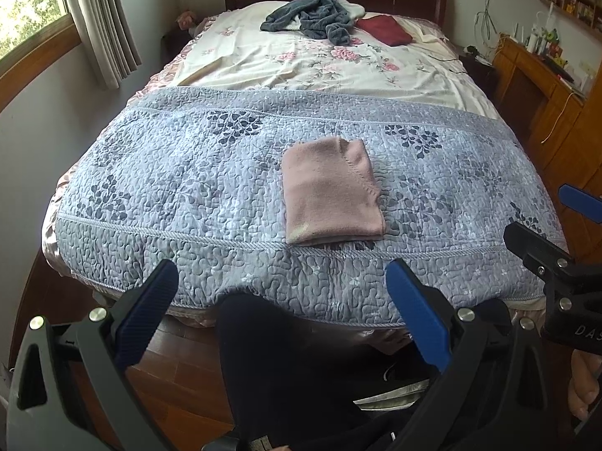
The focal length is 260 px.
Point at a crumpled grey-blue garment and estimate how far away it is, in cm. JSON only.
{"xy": [314, 17], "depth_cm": 127.7}
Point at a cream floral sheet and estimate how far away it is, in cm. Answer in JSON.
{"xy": [322, 60], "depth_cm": 110.6}
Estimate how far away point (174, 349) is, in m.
0.85
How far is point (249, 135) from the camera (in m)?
0.74
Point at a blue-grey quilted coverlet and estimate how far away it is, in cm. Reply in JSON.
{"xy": [205, 185], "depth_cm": 60.7}
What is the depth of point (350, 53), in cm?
115.9
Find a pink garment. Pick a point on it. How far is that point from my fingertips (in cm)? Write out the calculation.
Where the fingertips would meet: at (283, 258), depth ≈ 13.1 cm
Pink garment: at (330, 191), depth ≈ 54.3 cm
Ahead = object depth - fingertip depth = 54.3 - 13.1 = 41.2 cm
Right of the fingertips ≈ 10.0 cm
Down from the fingertips ≈ -3.7 cm
Straight-line distance = sqrt(ahead^2 + right^2 + down^2) = sqrt(41.2^2 + 10.0^2 + (-3.7)^2) = 42.6 cm
